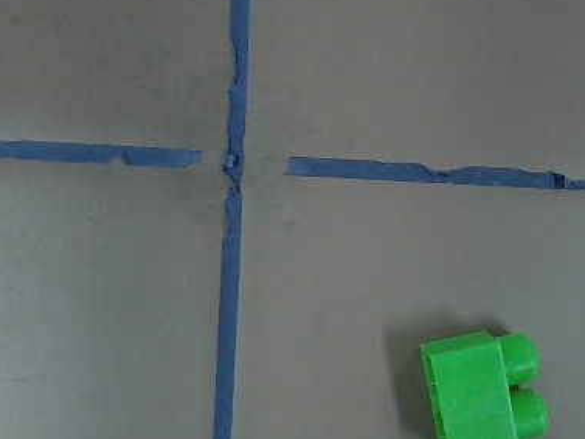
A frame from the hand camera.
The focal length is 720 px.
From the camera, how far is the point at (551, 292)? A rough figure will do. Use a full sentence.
In camera coordinates, the point at (551, 292) has a depth of 15 in.
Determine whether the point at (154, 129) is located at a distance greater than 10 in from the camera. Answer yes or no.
Yes.
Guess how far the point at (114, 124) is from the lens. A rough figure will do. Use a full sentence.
The distance from the camera to the point at (114, 124) comes out to 15 in.
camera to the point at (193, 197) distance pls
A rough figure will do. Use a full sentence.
Along the camera's viewing axis, the point at (193, 197) is 15 in out.
